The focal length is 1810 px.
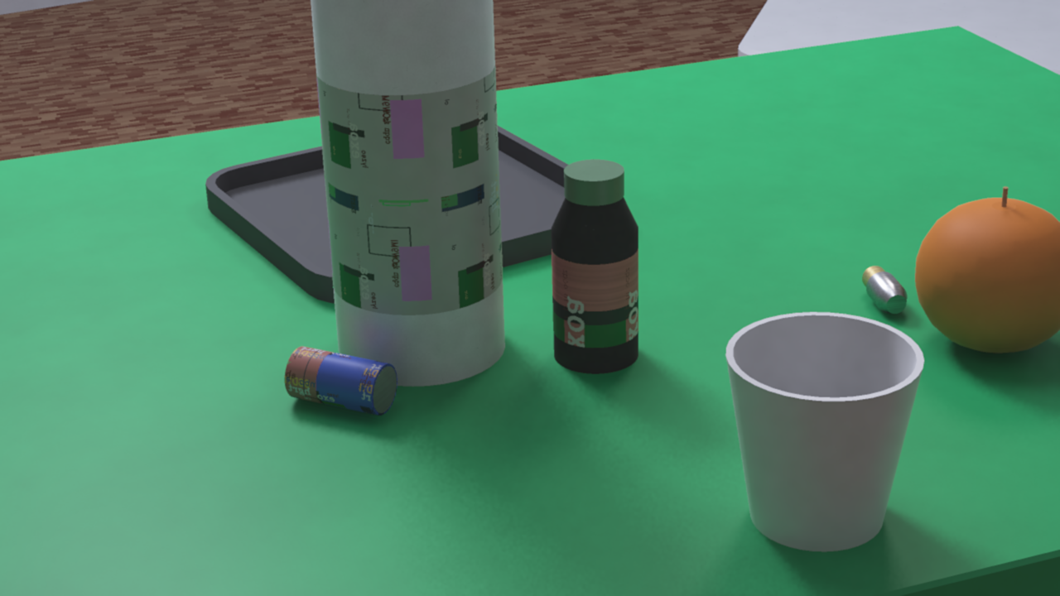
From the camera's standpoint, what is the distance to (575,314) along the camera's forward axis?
914mm

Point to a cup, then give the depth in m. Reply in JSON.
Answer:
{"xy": [821, 443], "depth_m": 0.740}

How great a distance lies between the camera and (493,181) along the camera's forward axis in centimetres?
90.2

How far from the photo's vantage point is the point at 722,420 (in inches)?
34.56

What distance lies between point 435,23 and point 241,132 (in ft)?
1.499

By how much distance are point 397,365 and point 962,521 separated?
0.954ft

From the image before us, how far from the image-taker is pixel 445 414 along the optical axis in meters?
0.891

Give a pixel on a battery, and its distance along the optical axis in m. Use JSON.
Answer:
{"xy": [341, 380], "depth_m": 0.883}

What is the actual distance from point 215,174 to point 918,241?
0.439m

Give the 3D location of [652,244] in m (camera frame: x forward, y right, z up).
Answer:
(1.073, 0.072, 0.032)

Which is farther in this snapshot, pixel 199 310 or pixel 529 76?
pixel 529 76

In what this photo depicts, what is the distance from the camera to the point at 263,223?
1.111 m

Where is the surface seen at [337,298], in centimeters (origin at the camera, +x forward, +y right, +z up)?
(92.8, -9.9, 0.0)

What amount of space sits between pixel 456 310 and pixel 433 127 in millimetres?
99

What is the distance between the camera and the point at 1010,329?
0.899m

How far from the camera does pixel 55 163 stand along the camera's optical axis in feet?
4.011

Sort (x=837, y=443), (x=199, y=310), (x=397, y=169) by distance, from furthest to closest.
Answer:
(x=199, y=310) → (x=397, y=169) → (x=837, y=443)

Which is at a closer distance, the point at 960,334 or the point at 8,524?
the point at 8,524

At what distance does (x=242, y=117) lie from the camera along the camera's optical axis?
3496 millimetres
